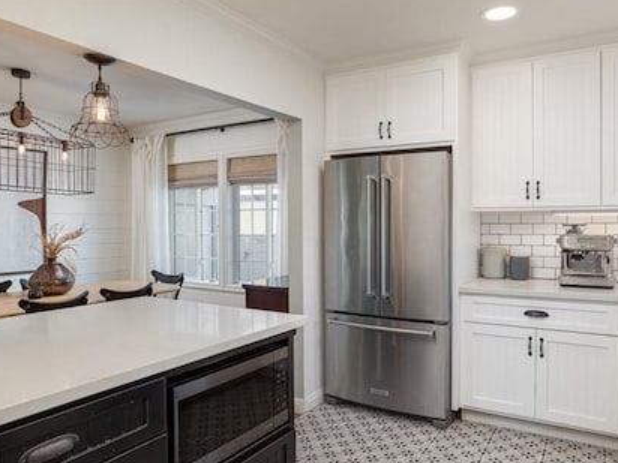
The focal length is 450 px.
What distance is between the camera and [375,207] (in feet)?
10.0

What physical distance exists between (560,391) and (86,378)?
2.59m

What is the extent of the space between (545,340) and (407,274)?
92cm

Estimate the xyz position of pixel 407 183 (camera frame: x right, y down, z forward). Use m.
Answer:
(0.65, -0.32, 2.96)

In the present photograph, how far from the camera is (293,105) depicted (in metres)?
3.12

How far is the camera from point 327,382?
11.0 ft

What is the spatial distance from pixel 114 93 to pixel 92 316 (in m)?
2.71

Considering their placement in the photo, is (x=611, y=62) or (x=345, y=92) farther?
(x=345, y=92)

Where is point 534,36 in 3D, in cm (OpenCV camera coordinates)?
(144, -124, 281)

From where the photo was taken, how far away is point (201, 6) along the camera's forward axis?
244 centimetres

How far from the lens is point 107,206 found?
219 inches

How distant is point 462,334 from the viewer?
294cm

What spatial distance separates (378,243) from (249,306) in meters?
1.34

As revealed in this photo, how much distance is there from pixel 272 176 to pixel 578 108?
277 centimetres

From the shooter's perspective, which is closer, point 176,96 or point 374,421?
point 374,421

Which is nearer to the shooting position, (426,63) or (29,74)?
(426,63)

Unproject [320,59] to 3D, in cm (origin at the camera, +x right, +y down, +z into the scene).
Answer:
(9, -125, 330)

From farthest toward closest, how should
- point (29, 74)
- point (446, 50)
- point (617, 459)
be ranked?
1. point (29, 74)
2. point (446, 50)
3. point (617, 459)

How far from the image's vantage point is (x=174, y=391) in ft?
4.93

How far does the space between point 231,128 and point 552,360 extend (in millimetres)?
3692

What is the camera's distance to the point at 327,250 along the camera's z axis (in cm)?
329

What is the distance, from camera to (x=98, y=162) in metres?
5.46

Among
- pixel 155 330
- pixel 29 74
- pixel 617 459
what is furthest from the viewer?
pixel 29 74
